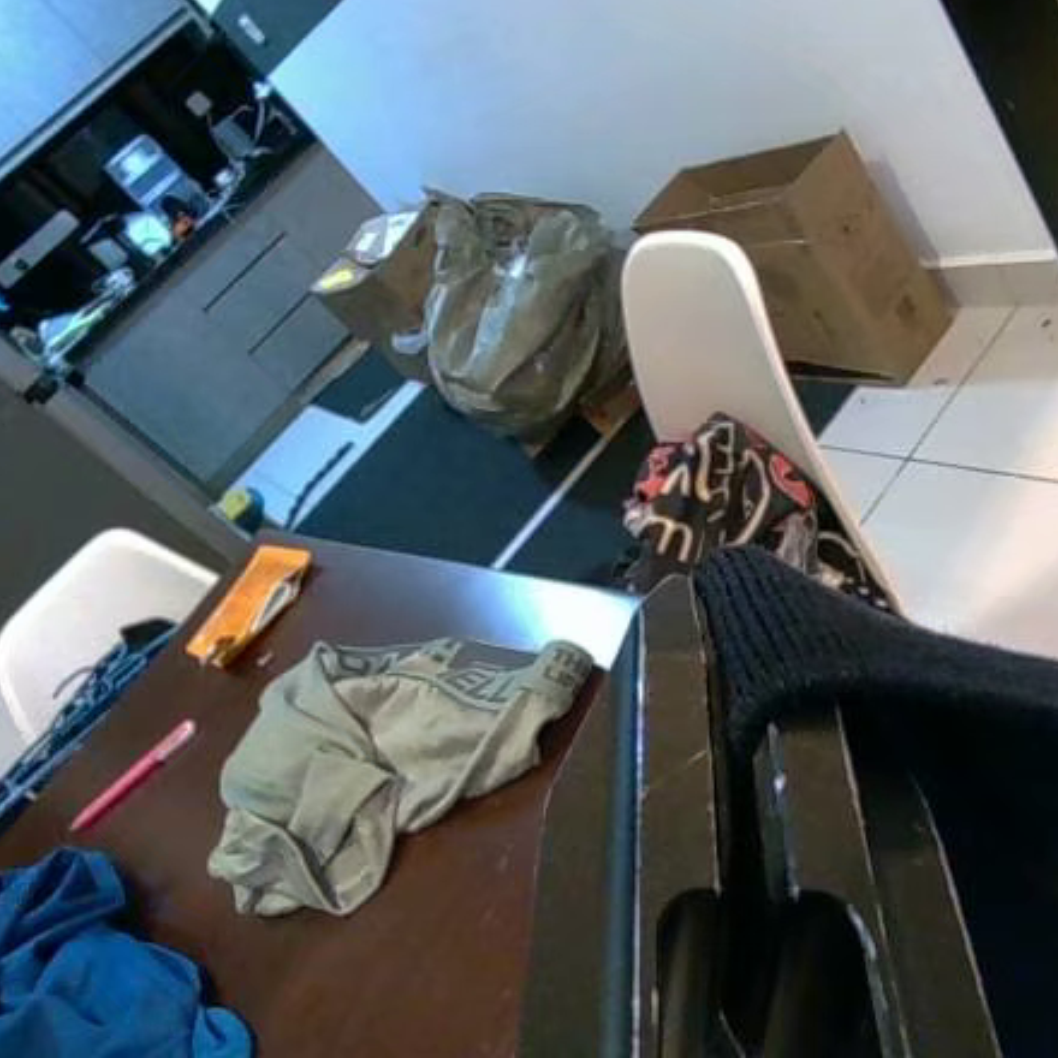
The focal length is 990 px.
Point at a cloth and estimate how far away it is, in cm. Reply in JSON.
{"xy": [366, 744], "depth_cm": 54.8}
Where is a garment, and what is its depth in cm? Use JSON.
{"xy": [717, 491], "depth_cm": 78.1}
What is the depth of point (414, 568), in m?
0.748
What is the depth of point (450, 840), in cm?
49.3
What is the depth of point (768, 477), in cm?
78.2
